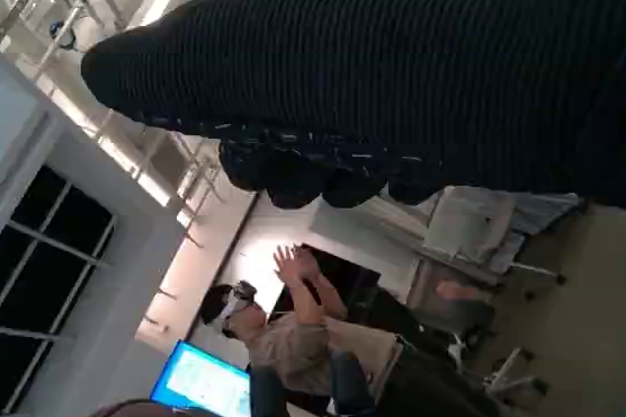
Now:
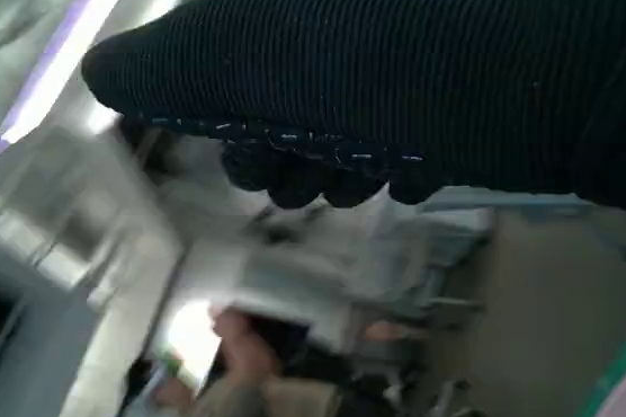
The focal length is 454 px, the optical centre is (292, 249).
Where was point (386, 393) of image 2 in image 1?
[450, 350]
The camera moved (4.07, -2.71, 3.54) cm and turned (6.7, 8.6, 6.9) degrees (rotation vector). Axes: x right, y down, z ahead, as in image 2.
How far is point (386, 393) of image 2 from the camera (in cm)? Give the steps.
In image 1: (450, 350)
Lens distortion: small
Corrected for the turn = (450, 350) rotated by (-6.7, -8.6, -6.9) degrees = (394, 386)
Disparity in x = 394 - 386 = 8 px, too small to triangulate
Depth by eye ≈ 244.7 cm
